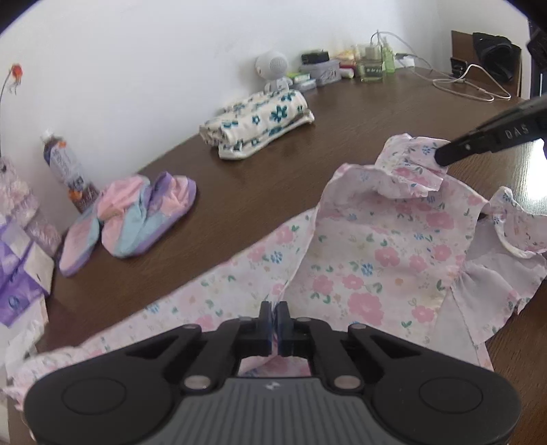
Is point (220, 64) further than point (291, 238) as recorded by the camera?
Yes

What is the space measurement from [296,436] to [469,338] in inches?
6.05

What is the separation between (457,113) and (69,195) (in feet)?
2.578

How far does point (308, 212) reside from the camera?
0.778 feet

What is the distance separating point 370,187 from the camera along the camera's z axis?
0.681 feet

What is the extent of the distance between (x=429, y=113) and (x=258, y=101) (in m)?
0.319

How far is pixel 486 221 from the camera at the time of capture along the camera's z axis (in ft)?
0.587

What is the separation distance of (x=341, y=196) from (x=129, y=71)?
0.522 m

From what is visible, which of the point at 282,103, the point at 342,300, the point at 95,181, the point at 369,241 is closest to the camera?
the point at 342,300

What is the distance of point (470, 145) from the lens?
154 mm

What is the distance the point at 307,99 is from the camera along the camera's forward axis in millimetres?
518

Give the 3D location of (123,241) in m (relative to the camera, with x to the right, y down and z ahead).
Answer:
(-0.198, -0.008, 0.293)

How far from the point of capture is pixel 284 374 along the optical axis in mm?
153

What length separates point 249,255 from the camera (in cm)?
22.5

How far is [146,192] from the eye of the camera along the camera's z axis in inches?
14.35

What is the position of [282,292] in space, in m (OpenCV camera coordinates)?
(0.006, 0.033, 0.189)

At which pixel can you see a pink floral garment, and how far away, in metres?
(393,260), 0.184 metres

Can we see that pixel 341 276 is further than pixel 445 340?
Yes
